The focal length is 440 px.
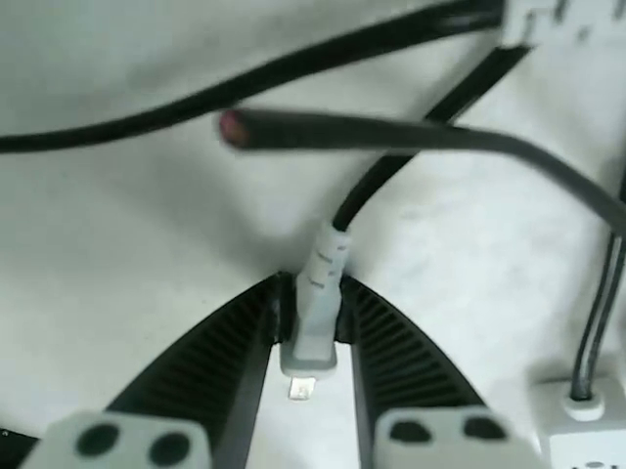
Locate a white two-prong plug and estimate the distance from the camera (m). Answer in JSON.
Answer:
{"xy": [315, 323], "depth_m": 0.116}

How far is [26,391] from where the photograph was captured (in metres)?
0.187

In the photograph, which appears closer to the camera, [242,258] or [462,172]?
[462,172]

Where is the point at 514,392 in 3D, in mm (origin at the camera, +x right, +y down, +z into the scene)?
(74, 58, 159)

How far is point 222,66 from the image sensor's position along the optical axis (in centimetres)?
8.3

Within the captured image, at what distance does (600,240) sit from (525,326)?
37 mm

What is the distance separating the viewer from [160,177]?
0.335 ft

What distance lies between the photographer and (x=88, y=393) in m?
0.184

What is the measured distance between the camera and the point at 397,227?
0.358 feet

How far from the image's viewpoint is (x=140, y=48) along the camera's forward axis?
0.082 m

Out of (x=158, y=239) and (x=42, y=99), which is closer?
(x=42, y=99)

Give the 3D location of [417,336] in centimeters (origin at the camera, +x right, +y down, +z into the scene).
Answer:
(2.5, 2.4, 10.1)

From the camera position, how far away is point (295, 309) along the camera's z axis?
0.120 meters

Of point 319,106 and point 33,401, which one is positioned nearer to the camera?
point 319,106

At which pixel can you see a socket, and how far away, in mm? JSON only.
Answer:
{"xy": [579, 434], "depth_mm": 138}

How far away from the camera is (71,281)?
0.433 ft

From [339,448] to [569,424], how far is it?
0.338 feet

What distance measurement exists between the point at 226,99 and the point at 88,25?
0.027 metres

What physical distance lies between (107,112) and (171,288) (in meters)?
0.057
